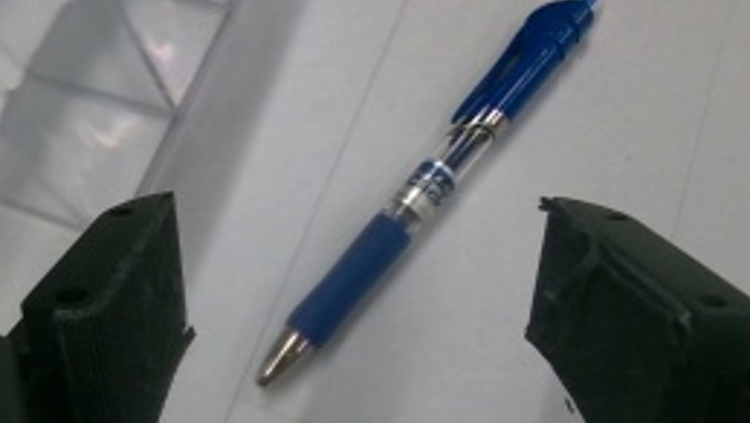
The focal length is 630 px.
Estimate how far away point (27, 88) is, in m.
0.200
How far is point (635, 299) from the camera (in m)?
0.084
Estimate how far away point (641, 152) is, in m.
0.172
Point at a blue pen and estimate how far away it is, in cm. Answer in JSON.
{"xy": [551, 33], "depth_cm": 17.7}
